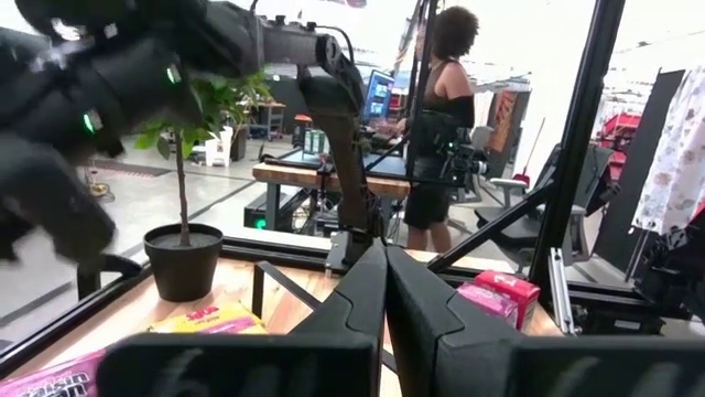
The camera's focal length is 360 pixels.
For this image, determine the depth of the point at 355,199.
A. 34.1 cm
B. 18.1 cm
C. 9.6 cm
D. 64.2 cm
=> D
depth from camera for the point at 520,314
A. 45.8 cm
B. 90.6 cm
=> A
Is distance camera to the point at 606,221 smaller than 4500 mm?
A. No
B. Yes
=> B
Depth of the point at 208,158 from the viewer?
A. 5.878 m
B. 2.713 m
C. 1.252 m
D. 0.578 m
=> A
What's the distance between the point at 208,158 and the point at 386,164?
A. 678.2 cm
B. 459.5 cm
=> B
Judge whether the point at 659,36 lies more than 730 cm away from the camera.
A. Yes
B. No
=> B
